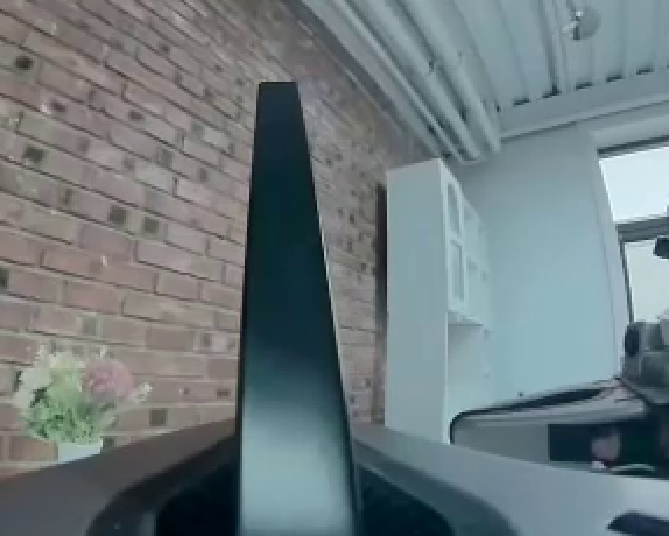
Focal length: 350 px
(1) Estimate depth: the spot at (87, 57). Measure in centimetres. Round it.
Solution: roughly 61 centimetres
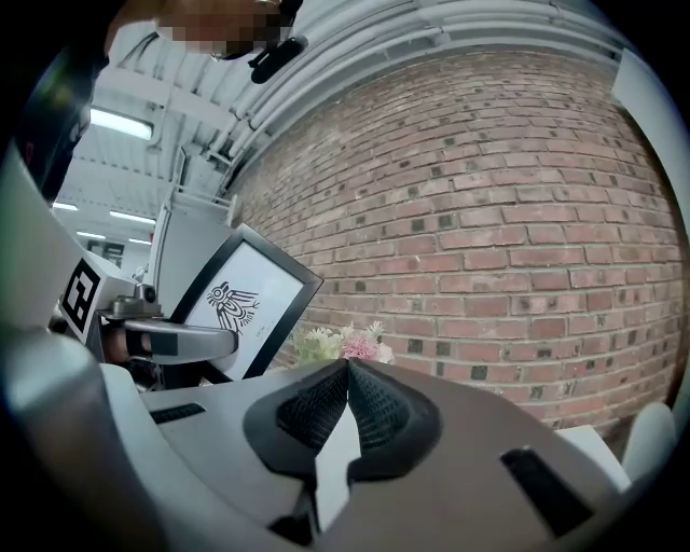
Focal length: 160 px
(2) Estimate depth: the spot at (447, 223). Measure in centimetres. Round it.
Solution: roughly 42 centimetres
